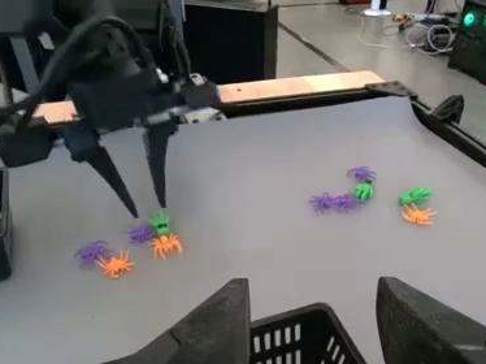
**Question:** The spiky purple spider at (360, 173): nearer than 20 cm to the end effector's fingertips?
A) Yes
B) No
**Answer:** B

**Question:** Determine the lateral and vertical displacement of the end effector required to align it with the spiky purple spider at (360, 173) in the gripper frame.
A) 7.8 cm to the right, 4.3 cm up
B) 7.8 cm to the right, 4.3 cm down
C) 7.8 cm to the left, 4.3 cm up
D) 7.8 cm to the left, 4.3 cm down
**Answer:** B

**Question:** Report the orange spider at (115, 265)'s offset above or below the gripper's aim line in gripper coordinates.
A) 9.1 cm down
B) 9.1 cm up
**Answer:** A

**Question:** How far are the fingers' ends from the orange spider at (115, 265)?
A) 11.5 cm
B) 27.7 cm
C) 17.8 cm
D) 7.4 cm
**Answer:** B

